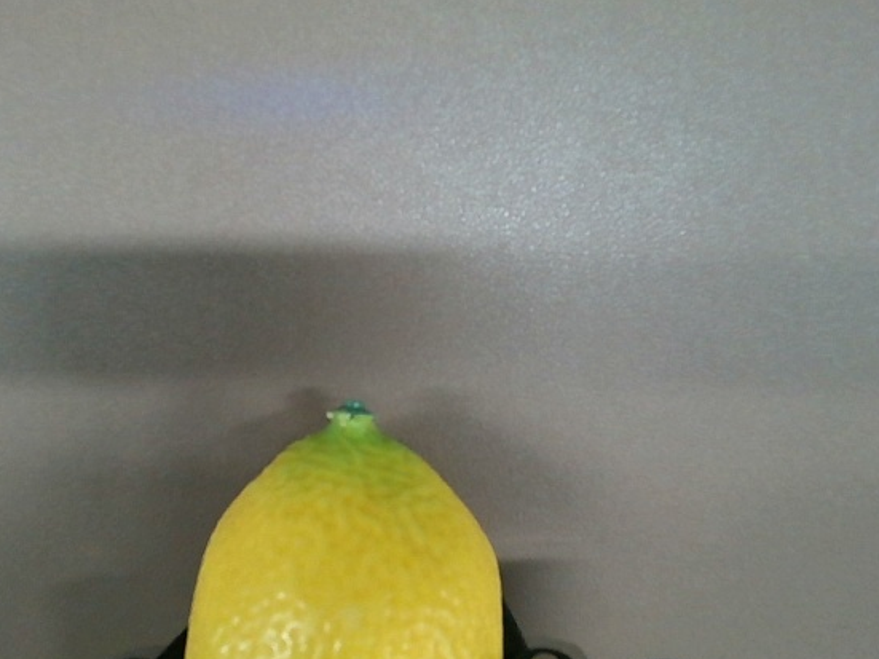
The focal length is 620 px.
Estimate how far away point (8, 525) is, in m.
0.15
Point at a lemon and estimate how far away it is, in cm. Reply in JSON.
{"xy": [345, 624], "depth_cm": 9.4}
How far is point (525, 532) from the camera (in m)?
0.15
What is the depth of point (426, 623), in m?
0.10
